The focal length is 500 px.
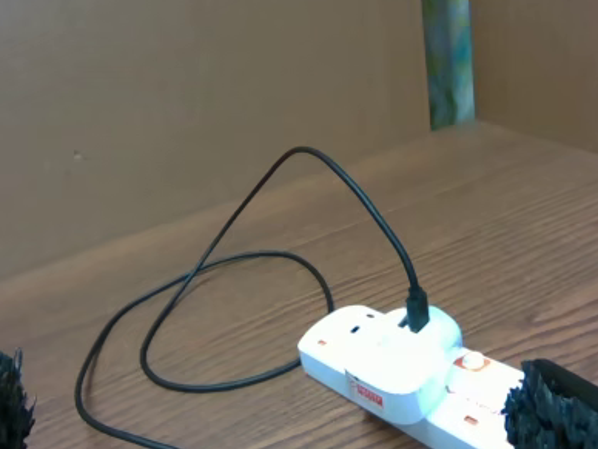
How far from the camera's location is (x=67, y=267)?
58.6cm

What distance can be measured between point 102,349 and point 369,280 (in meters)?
0.242

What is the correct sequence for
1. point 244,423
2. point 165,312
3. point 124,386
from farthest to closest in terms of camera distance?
1. point 165,312
2. point 124,386
3. point 244,423

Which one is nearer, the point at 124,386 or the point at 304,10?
the point at 124,386

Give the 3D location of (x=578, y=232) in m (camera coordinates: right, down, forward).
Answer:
(0.254, 0.007, 0.463)

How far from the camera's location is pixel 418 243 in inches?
19.52

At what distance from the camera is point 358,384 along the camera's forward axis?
0.291 metres

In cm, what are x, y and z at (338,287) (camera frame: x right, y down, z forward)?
(3.5, 5.6, 45.3)

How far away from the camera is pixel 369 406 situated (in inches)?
11.45

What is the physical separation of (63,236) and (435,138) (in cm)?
52.8

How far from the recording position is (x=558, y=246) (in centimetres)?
44.9

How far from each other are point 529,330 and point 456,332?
0.307 ft

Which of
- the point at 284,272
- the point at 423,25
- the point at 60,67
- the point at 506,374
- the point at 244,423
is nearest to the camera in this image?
the point at 506,374

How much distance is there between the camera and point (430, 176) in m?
0.626

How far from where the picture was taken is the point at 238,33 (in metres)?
0.585

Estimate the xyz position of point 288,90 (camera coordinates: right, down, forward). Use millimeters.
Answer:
(-13, -172, 633)

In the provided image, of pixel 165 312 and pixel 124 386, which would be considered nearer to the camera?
pixel 124 386

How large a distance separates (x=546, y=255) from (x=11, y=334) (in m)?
0.504

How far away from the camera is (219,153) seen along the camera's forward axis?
626 millimetres

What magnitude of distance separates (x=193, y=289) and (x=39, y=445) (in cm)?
18.8

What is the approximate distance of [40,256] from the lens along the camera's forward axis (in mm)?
589

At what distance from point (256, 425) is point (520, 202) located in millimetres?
359

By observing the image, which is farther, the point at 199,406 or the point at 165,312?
the point at 165,312
